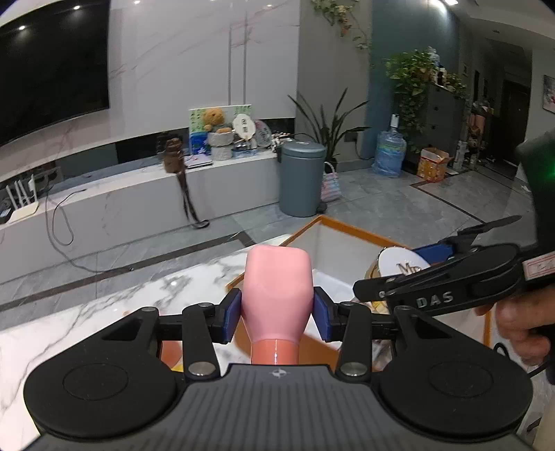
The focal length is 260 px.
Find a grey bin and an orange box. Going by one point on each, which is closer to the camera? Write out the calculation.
Grey bin: pixel (301, 169), depth: about 132.1 cm
Orange box: pixel (432, 165), depth: about 208.2 cm
Compare the depths: 132.1 < 208.2
Answer: grey bin
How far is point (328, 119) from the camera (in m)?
1.796
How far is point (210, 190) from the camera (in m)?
1.328
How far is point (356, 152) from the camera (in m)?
2.175
